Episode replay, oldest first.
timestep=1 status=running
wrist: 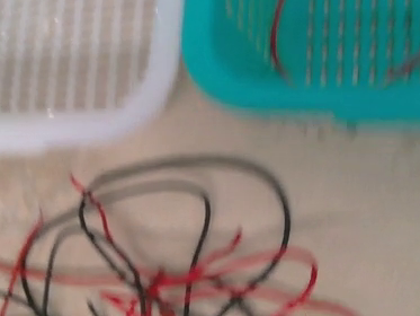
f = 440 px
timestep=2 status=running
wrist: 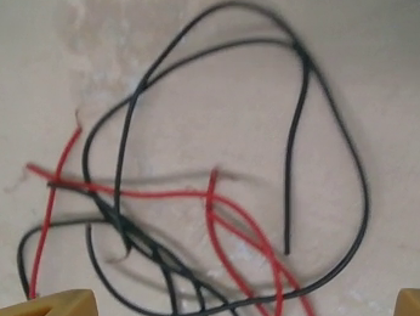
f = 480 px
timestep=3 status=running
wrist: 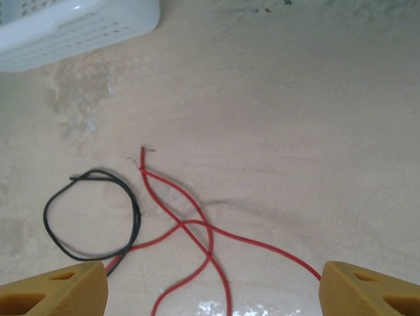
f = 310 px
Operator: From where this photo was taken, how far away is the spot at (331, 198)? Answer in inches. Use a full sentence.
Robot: The distance between the lens and the spot at (331, 198) is 8.9 inches.
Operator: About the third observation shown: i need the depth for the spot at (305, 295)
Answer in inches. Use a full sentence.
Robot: From the lens, the spot at (305, 295) is about 8.9 inches away.
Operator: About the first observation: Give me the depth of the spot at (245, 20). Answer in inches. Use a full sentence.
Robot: Along the camera's viewing axis, the spot at (245, 20) is 9.0 inches out.
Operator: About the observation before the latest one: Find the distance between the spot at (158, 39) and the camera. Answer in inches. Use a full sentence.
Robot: From where the picture was taken, the spot at (158, 39) is about 10.9 inches away.
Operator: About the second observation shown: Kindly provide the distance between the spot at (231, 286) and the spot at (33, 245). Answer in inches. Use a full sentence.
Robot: The spot at (231, 286) and the spot at (33, 245) are 5.0 inches apart.
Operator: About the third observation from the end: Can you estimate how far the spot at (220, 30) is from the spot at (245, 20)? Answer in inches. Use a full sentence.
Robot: Measured point to point, the spot at (245, 20) and the spot at (220, 30) are 1.5 inches apart.
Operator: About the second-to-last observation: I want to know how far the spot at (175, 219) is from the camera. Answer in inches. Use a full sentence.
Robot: The estimated depth of the spot at (175, 219) from the camera is 10.5 inches.
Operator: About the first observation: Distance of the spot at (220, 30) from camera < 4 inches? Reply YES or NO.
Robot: NO.
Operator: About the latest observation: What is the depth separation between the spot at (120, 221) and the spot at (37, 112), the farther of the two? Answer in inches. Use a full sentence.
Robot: Seen from the camera, the spot at (37, 112) lies further off than the spot at (120, 221) by about 2.1 inches.
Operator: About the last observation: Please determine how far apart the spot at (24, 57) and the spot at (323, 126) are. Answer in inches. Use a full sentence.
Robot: Measured in 3D, the distance from the spot at (24, 57) to the spot at (323, 126) is 10.9 inches.
